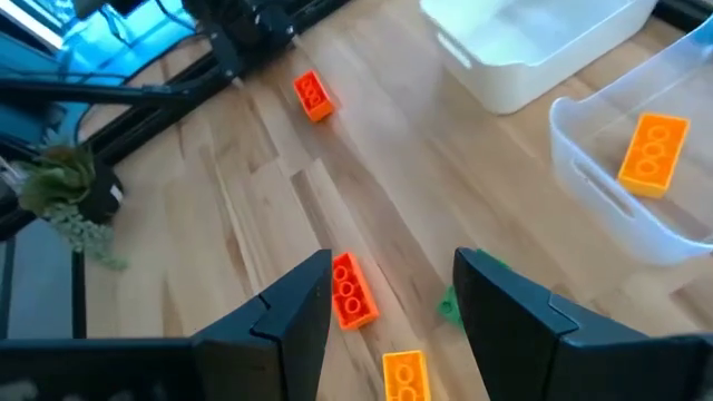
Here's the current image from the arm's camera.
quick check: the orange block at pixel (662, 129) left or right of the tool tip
right
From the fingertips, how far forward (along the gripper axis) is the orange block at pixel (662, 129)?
19.5 cm
